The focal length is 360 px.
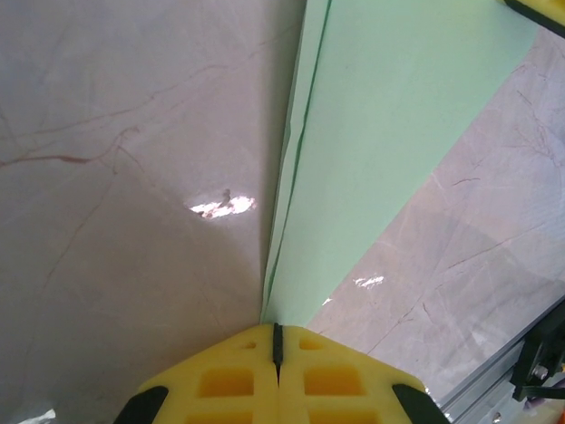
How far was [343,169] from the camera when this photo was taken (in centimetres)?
8.9

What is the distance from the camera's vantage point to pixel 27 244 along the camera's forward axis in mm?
53

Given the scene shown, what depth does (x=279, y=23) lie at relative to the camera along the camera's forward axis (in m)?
0.066

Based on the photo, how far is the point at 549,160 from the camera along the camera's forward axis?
176mm

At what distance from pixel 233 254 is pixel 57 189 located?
0.119ft

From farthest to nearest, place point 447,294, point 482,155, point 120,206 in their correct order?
1. point 447,294
2. point 482,155
3. point 120,206

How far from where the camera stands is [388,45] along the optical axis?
8.4 centimetres

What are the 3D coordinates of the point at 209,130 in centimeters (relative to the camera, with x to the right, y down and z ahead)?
(-1.3, -1.5, 6.5)

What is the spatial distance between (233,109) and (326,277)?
5.4 centimetres

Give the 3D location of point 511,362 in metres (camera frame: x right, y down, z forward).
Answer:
(0.177, 0.116, 0.275)

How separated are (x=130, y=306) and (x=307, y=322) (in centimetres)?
5.1

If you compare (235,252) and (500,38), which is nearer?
(235,252)

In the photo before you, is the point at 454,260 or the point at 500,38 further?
the point at 454,260

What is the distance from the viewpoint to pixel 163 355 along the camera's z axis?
7.5 cm

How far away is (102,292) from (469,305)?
172 millimetres

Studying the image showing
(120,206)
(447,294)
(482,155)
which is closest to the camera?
(120,206)

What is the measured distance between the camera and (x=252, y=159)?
0.237 ft

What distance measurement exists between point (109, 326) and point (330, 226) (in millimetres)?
55

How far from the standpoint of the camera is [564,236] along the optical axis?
0.241 meters

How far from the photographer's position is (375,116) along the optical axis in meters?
0.089

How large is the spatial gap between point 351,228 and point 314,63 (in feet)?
0.149

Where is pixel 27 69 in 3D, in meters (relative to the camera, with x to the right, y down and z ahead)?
(-0.034, -0.019, 0.046)

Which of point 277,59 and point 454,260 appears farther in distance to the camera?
point 454,260
